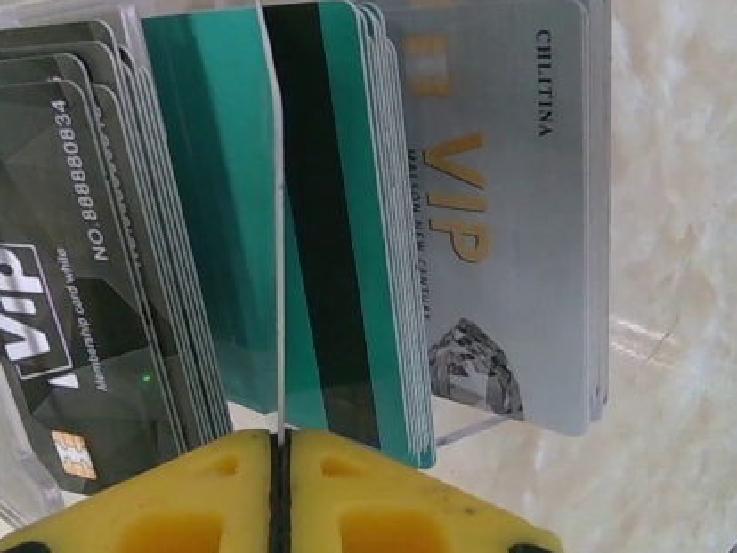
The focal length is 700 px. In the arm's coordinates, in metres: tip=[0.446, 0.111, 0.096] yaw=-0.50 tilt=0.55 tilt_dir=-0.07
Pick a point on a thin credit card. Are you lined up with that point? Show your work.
Thin credit card: pixel (278, 214)
Going straight down, the gripper lands at: (196, 376)
Error right in the picture ≈ 0.015 m
Error up in the picture ≈ 0.027 m
Picture right, in the arm's axes = (cos(yaw), sin(yaw)) = (cos(-0.50), sin(-0.50)) = (0.878, -0.479)
Picture up, in the arm's axes = (-sin(yaw), cos(yaw)) = (0.479, 0.878)
Move = error right × picture right + error up × picture up = 0.015 × (0.878, -0.479) + 0.027 × (0.479, 0.878) = (0.026, 0.017) m
Target = tip + move = (0.446, 0.111) + (0.026, 0.017) = (0.472, 0.128) m
Length of the move = √(0.026² + 0.017²) = 0.031 m
Lined up (within 0.02 m)? 0.031 ≥ 0.02, so no
